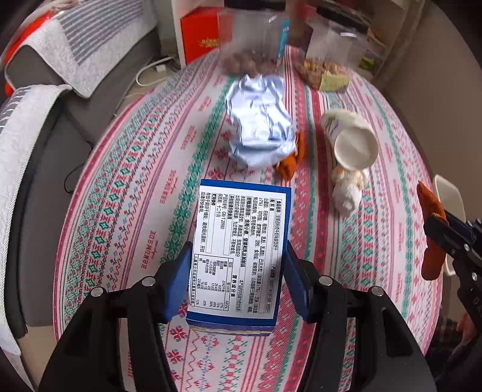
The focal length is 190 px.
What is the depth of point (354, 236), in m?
0.183
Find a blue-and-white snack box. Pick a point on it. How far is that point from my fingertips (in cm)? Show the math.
Where the fingertips would meet: at (237, 248), depth ≈ 13.1 cm
Blue-and-white snack box: at (241, 256), depth ≈ 10.2 cm
Forward = object depth - fingertip depth = 10.2 - 13.1 = -2.9 cm
Right of the fingertips ≈ 0.2 cm
Down from the fingertips ≈ -0.3 cm
Total distance = √(forward² + right² + down²) = √((-2.9)² + 0.2² + (-0.3)²) = 2.9 cm
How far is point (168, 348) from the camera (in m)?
0.130
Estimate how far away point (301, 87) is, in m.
0.277
